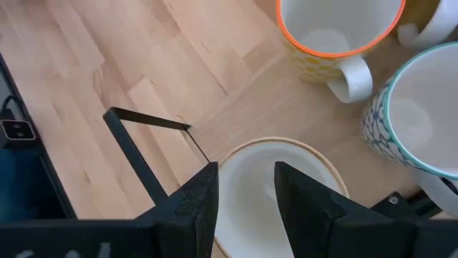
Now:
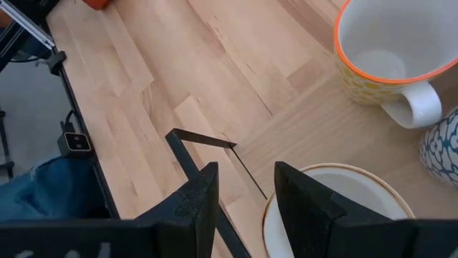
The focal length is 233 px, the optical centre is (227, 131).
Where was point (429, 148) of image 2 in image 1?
[365, 122]
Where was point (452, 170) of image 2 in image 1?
[380, 140]
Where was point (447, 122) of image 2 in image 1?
[377, 95]
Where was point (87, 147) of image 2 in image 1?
[31, 135]
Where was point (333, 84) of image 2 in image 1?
[284, 63]
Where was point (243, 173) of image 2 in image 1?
[200, 156]
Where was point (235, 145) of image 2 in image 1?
[189, 126]
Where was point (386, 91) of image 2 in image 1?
[326, 66]
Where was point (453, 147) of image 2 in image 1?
[380, 118]
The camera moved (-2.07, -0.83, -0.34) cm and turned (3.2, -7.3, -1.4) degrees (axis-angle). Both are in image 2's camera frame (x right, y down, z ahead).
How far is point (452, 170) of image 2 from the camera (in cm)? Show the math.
Same point in image 1: (380, 140)
Lens distortion: small
With the camera's turn undone = (380, 140) rotated by (-3.2, 7.3, 1.4) degrees = (427, 159)
Parallax in x = 427 - 452 = -25 px
Pixels from centre = 427 - 227 = 200 px
Depth = (focal length * move right - pixels from centre * move ahead) / parallax = (233 * (-2.07) - 200 * (-0.34)) / (-25) = (-482.31 - (-68)) / (-25) = -414.31 / (-25) = 16.6 cm
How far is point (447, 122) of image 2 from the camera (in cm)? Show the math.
Same point in image 1: (377, 95)
Lens distortion: small
With the camera's turn undone = (377, 95) rotated by (-3.2, 7.3, 1.4) degrees = (422, 110)
Parallax in x = 422 - 447 = -25 px
Pixels from centre = 422 - 227 = 195 px
Depth = (focal length * move right - pixels from centre * move ahead) / parallax = (233 * (-2.07) - 195 * (-0.34)) / (-25) = (-482.31 - (-66.3)) / (-25) = -416.01 / (-25) = 16.6 cm
